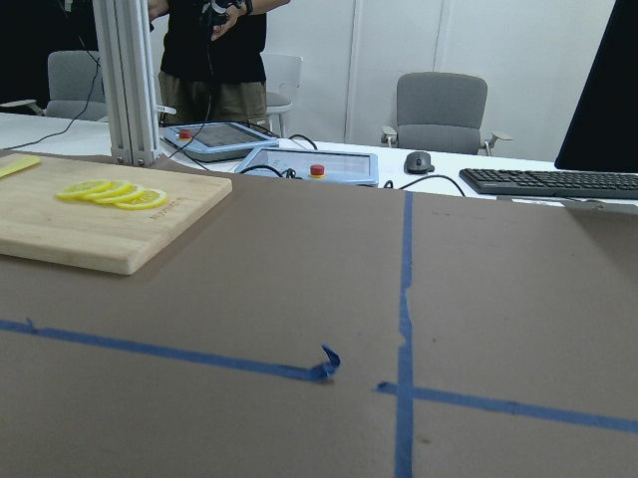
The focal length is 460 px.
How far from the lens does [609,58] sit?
0.583 meters

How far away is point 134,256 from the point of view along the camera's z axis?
0.403 meters

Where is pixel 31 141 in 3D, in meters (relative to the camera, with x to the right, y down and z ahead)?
(-0.735, -0.243, 1.170)

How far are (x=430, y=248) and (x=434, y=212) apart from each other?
108 millimetres

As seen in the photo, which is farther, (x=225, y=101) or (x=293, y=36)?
(x=293, y=36)

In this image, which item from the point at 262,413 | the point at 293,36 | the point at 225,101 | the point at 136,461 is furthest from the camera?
the point at 293,36

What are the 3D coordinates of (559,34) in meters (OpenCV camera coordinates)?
(1.150, -0.976, 2.205)

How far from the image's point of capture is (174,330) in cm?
33.8

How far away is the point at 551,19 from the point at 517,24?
15.3 centimetres

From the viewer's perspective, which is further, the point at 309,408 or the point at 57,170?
the point at 57,170

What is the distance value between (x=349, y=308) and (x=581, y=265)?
0.261 metres

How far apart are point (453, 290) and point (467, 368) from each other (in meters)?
0.105

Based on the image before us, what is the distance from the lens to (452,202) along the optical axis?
62.0 cm

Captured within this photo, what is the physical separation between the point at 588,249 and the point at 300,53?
7.100 ft

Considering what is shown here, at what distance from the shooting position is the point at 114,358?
12.09 inches

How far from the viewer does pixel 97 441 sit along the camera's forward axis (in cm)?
24.7

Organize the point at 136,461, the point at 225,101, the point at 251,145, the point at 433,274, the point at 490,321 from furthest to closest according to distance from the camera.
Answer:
1. the point at 225,101
2. the point at 251,145
3. the point at 433,274
4. the point at 490,321
5. the point at 136,461

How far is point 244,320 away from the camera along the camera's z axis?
0.355 m

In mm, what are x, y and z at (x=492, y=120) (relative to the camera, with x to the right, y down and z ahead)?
(903, -610, 2410)

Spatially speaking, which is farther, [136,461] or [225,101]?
[225,101]

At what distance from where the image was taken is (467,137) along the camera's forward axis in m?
2.242

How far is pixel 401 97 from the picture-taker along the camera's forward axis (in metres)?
2.247

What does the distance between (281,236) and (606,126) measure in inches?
18.97
